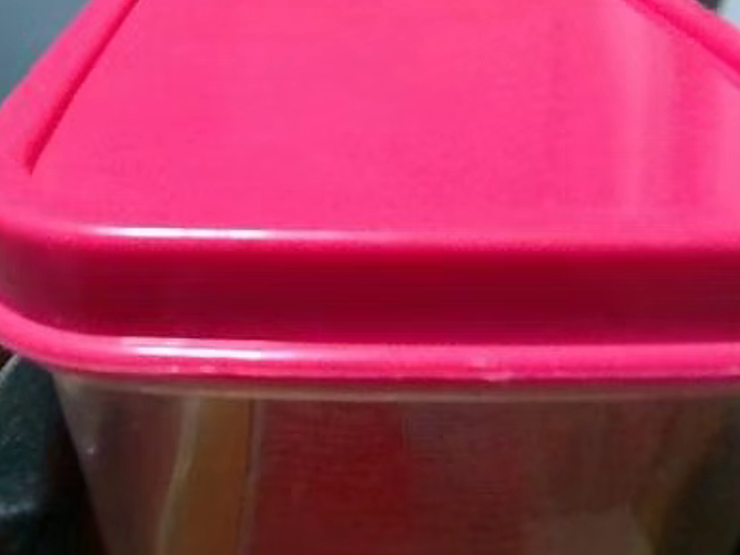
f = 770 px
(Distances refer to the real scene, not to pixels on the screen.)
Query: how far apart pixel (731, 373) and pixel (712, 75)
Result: Best guess: 1.1 in.
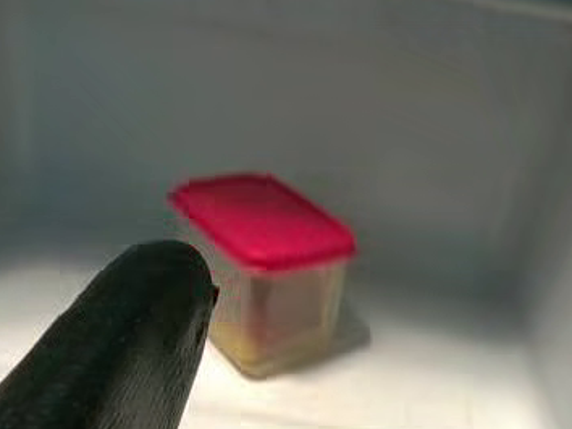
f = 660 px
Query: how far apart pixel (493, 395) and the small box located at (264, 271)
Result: Best guess: 5.2 in.
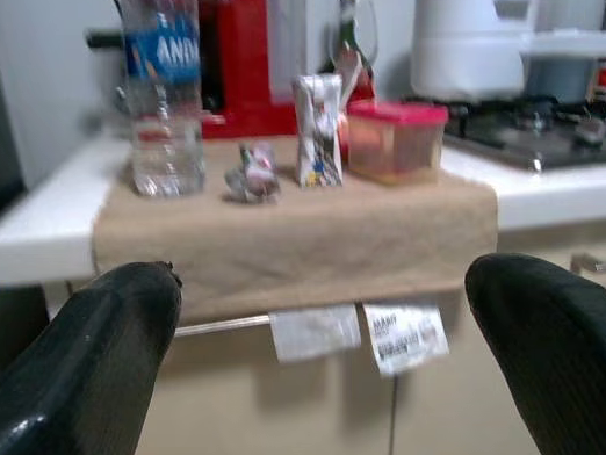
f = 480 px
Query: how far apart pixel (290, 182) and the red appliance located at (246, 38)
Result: Best guess: 11.4 in.
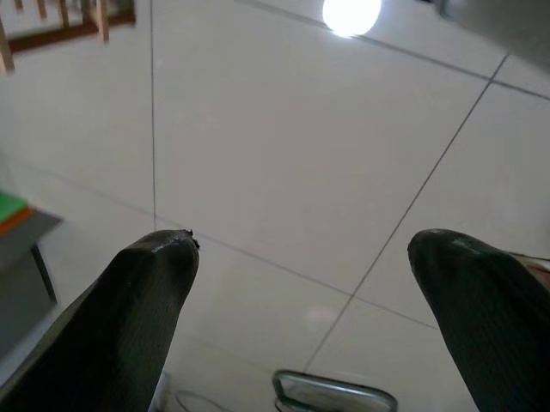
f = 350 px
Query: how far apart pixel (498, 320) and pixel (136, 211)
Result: Best guess: 38.2 in.
